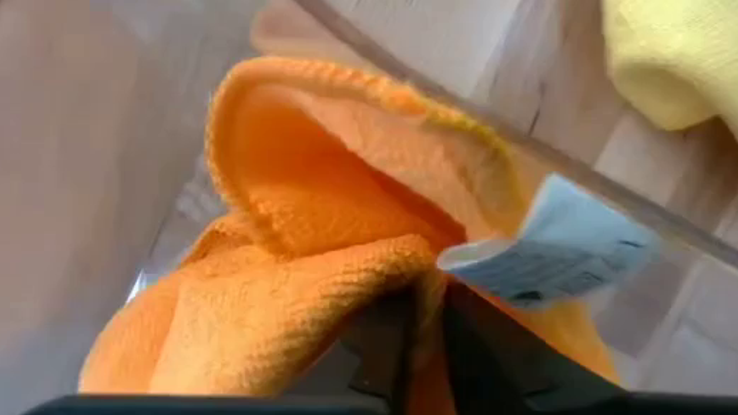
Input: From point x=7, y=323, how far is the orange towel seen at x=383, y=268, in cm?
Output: About 13.7 centimeters
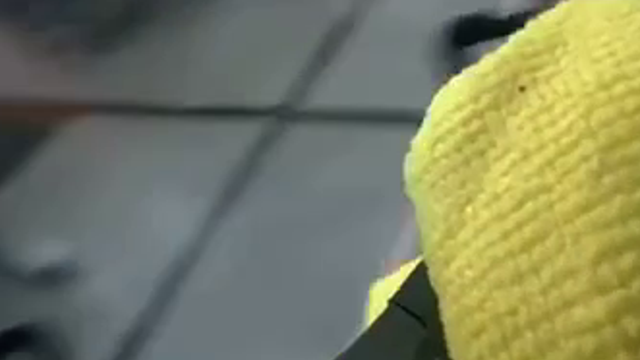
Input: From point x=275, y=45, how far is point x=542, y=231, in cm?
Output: About 266.0 centimeters
